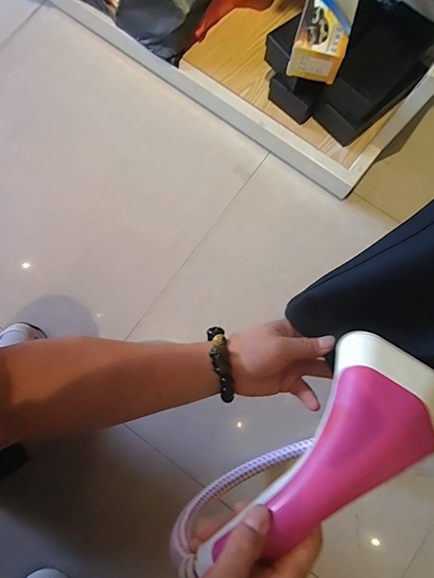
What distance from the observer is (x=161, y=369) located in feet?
1.088

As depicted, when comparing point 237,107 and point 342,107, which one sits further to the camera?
point 237,107

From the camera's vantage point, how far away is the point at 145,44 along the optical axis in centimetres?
66.0

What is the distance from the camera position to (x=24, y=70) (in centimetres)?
70.2

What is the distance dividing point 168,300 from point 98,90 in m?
0.446

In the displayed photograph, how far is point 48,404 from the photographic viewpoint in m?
0.297

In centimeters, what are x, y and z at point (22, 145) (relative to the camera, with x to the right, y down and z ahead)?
(-39.0, -28.7, 71.0)

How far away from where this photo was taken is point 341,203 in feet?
2.219

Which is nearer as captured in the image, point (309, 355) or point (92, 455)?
point (309, 355)

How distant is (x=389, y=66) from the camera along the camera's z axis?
1.875 ft

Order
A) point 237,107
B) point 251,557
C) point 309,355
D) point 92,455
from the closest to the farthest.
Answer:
point 251,557 → point 309,355 → point 92,455 → point 237,107

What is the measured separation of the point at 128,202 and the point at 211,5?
373 millimetres

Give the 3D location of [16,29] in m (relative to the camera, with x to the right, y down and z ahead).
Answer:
(-0.439, -0.567, 0.782)

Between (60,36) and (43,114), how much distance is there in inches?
6.29

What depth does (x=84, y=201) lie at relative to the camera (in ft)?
2.299

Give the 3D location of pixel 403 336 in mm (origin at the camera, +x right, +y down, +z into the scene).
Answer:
(134, 35, 262)

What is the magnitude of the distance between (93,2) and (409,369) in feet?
2.734

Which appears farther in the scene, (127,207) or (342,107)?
(127,207)

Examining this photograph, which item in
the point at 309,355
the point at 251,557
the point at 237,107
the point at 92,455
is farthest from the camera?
the point at 237,107

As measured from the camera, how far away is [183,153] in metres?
0.713

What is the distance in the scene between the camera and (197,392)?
0.355 metres

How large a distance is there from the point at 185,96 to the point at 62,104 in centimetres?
25.2

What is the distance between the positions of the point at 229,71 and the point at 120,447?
27.43 inches
